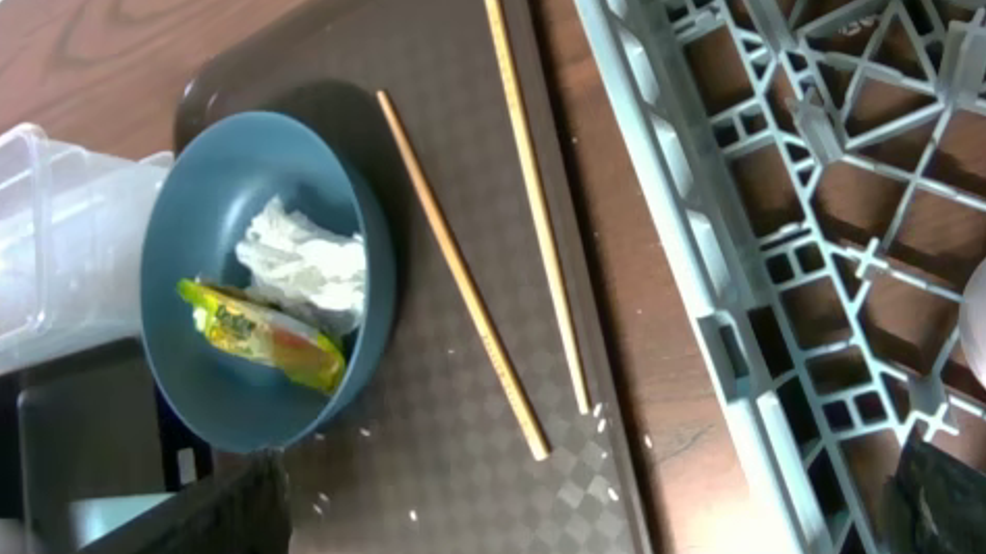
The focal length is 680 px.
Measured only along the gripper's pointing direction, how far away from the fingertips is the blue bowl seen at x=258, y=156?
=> ~0.337 m
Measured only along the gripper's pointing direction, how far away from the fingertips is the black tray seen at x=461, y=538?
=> ~0.202 m
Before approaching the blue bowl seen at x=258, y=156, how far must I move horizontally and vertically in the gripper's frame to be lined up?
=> 0.203 m to the left, 0.046 m down
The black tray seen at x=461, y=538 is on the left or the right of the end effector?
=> left
